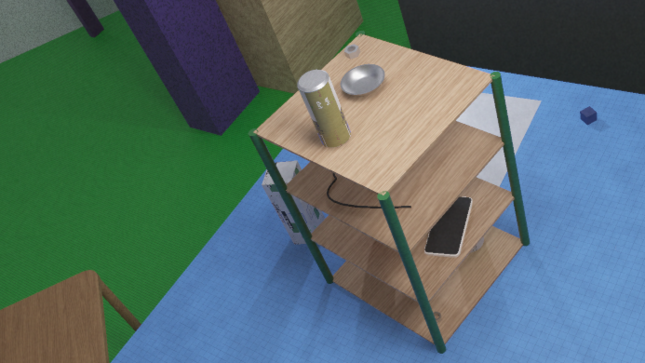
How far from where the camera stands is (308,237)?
151.8 cm

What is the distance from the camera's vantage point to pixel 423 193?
130.2 cm

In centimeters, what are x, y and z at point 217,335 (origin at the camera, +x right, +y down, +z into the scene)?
(-23.5, 34.4, 163.7)

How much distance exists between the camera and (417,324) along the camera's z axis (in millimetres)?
1488

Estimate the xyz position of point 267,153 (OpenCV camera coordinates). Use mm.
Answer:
(-101, -53, 1346)

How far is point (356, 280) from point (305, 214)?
187 mm

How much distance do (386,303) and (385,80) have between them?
0.51 meters

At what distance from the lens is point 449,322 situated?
146.8cm

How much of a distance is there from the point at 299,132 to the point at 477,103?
29.93 inches

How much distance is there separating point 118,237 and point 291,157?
119.8cm

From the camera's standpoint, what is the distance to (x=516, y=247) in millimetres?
1539

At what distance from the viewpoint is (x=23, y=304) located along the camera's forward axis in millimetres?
2109

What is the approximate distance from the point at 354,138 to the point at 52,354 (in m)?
1.18

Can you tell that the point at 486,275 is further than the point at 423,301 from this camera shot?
Yes

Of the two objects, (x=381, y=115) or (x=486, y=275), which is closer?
(x=381, y=115)

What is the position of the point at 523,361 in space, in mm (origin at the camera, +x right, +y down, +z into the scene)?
(382, 342, 1369)

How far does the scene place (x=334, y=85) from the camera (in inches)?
52.58

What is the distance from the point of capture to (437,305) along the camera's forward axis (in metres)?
1.50

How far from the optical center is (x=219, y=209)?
2.81 metres

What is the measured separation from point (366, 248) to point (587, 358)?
46.5 centimetres
